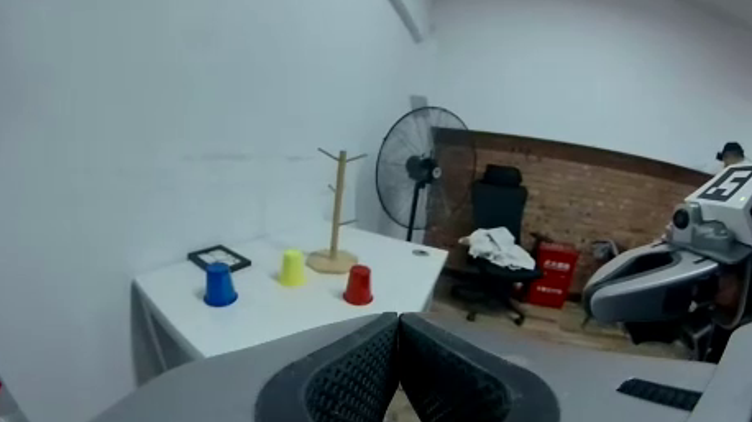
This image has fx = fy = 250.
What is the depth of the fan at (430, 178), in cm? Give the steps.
Real size ~ 71.6 cm
Edges: (400, 118), (450, 218)
Apparent size = sqrt((450 - 400)**2 + (218 - 118)**2) = 112 px
Depth = focal length * real size / apparent size = 250 * 71.6 / 112 = 159.8 cm
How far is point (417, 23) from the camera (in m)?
1.767
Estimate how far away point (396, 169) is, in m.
1.519
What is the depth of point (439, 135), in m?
1.625
